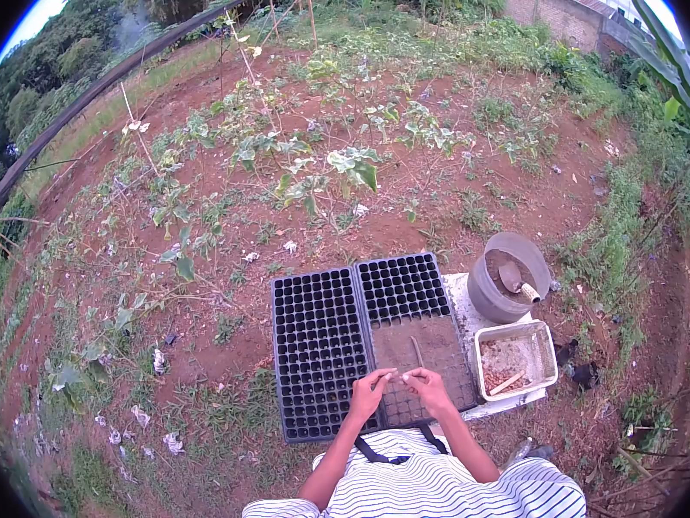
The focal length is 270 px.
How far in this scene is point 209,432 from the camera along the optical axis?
1.23m

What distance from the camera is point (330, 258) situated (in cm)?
170.7

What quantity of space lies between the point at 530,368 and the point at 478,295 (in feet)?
1.08

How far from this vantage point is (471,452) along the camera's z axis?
0.36 metres

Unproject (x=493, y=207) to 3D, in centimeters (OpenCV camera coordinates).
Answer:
(120.6, -42.0, 188.2)

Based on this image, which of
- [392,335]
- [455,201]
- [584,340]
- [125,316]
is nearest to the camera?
[125,316]

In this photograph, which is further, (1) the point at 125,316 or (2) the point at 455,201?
(2) the point at 455,201

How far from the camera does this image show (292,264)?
69.96 inches

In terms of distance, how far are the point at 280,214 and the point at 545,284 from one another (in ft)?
6.06

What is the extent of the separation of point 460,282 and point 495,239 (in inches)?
7.73

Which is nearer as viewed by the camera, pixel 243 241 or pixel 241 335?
pixel 241 335

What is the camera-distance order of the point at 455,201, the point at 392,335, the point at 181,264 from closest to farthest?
the point at 181,264
the point at 392,335
the point at 455,201

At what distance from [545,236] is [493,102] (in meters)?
2.14

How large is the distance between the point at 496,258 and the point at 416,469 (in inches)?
26.75

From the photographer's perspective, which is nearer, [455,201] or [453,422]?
[453,422]

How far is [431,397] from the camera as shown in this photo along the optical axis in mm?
475

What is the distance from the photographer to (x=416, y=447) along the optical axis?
1.465 feet

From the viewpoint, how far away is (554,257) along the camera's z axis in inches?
62.77

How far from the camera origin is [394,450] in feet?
1.44

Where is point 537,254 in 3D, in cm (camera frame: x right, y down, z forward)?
(60.5, -1.6, 67.5)

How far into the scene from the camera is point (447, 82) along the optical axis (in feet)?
10.06

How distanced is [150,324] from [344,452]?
2.02 meters

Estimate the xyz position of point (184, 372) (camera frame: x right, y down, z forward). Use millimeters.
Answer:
(-1052, 734, 1376)
